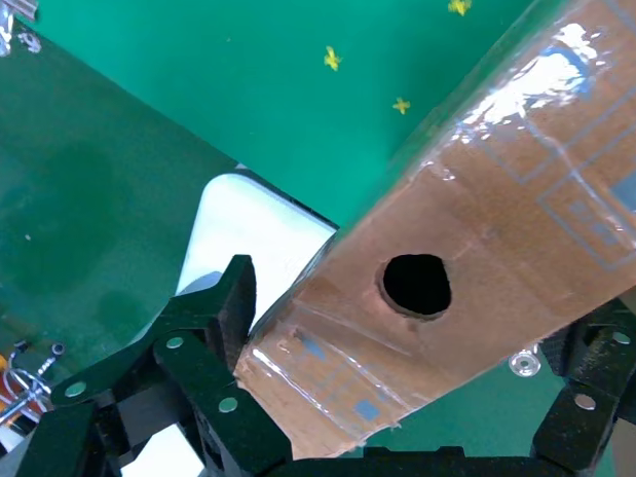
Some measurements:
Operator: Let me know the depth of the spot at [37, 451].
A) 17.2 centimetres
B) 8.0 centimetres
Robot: B) 8.0 centimetres
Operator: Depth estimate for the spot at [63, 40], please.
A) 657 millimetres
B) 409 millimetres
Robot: B) 409 millimetres
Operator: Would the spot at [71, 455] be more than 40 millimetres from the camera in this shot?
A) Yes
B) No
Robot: A) Yes
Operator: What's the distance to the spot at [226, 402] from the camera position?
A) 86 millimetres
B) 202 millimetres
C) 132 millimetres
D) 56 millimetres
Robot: A) 86 millimetres
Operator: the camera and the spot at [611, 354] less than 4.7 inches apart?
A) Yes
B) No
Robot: A) Yes
